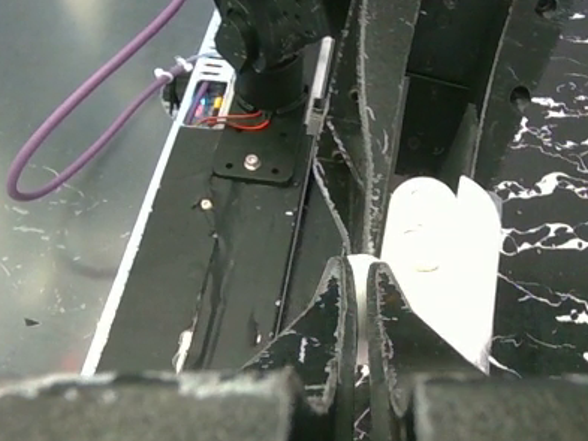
depth separation the spot at pixel (510,72) to the spot at pixel (186,362) = 242mm
the spot at pixel (365,79) depth estimate = 199mm
the spot at pixel (117,247) observed depth = 491mm
the spot at pixel (277,132) camera depth = 534mm
